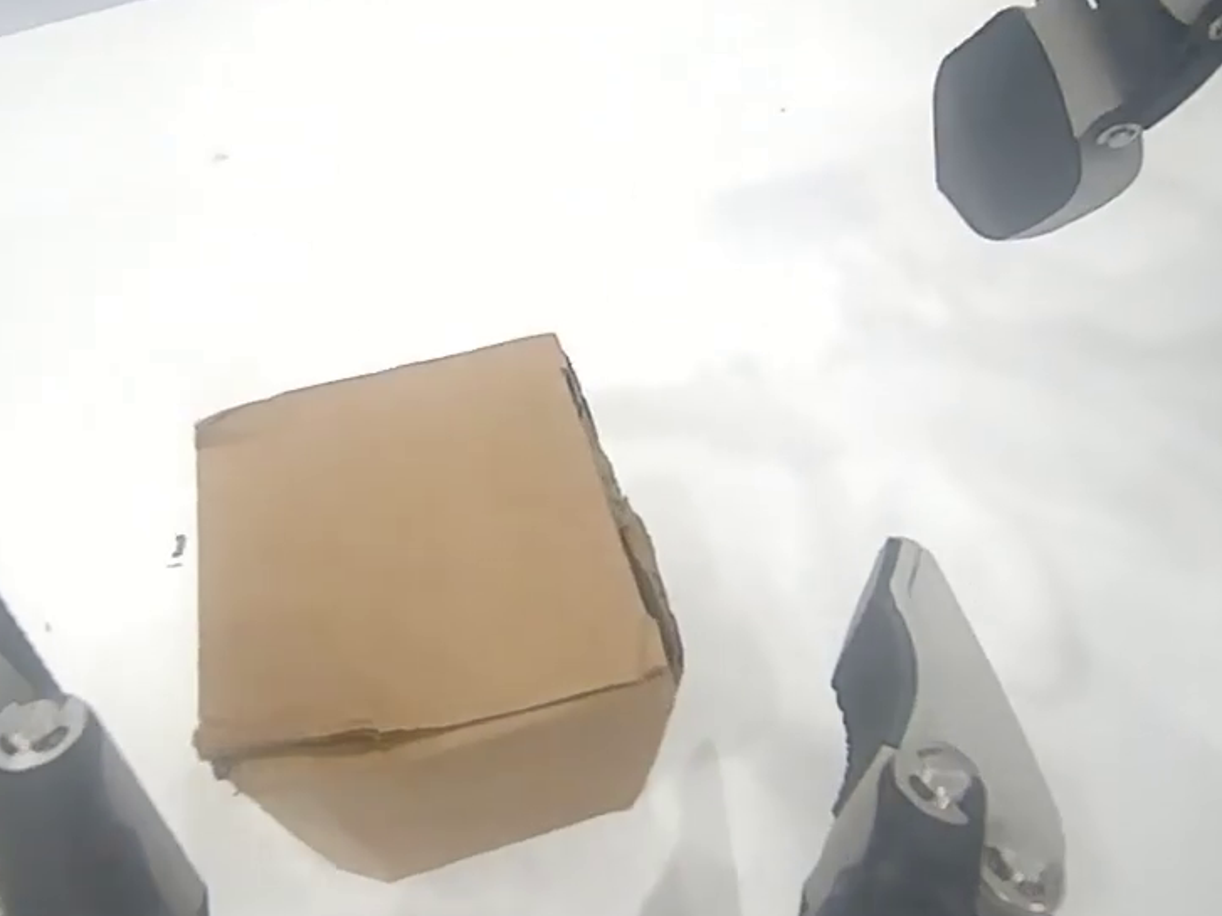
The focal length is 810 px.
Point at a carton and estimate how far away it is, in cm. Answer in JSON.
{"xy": [431, 605], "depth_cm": 14.2}
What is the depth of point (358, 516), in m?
0.153
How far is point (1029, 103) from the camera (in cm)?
19.0
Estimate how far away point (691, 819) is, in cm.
19.7
